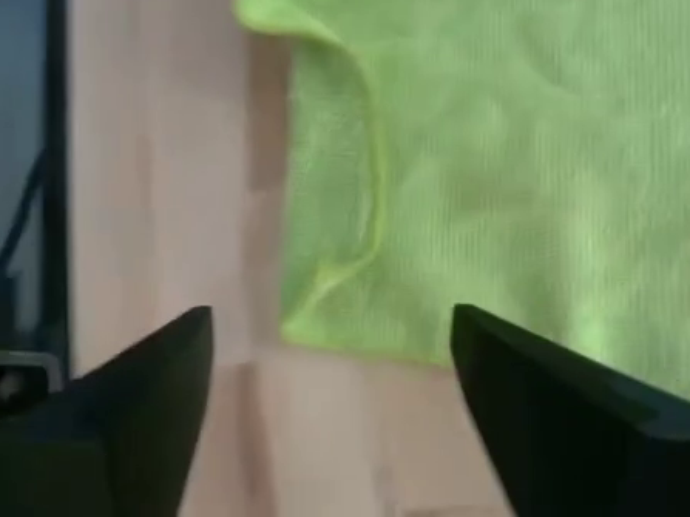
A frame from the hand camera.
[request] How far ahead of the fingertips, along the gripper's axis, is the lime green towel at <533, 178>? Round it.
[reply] I'd say 3 in.
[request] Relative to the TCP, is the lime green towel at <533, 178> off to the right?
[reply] yes
